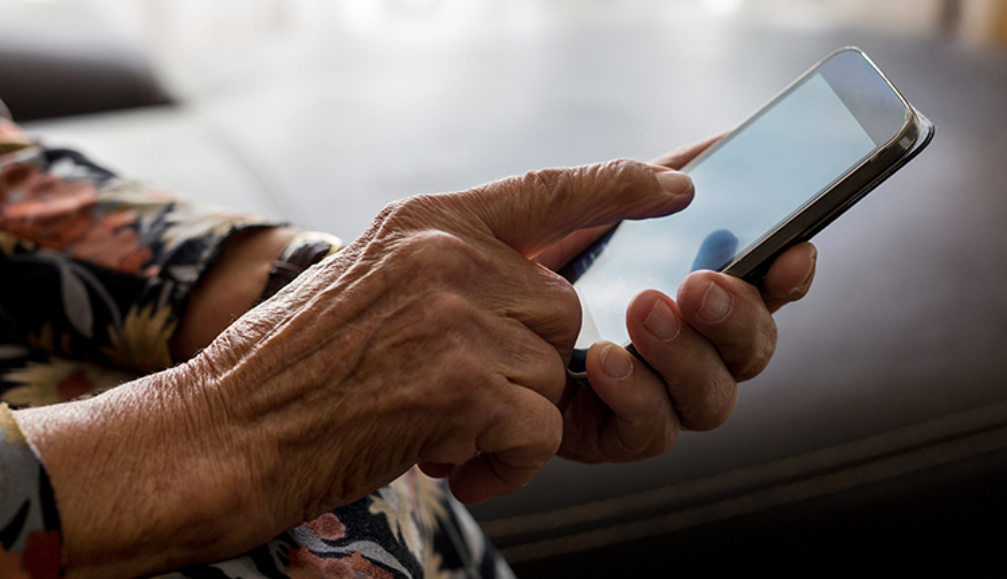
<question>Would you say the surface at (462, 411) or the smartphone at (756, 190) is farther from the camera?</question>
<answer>That would be the smartphone at (756, 190).</answer>
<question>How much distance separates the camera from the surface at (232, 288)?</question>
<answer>About 32.7 cm.</answer>
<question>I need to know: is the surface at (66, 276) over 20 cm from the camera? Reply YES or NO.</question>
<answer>YES</answer>
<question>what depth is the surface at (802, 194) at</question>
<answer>Maybe 29.0 cm.</answer>
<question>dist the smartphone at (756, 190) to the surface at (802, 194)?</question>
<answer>About 1.8 cm apart.</answer>
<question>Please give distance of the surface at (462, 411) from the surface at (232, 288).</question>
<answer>I'd say 10.7 cm.</answer>
